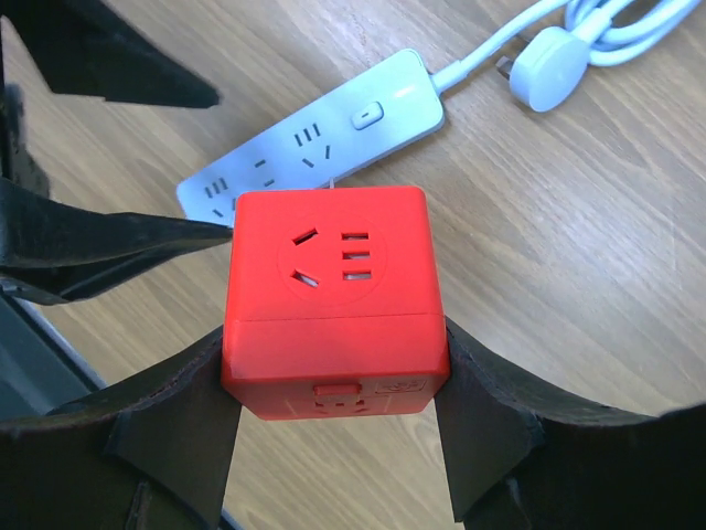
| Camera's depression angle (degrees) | 70 |
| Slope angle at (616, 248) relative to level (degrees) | 0 |
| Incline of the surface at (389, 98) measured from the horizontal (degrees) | 1 |
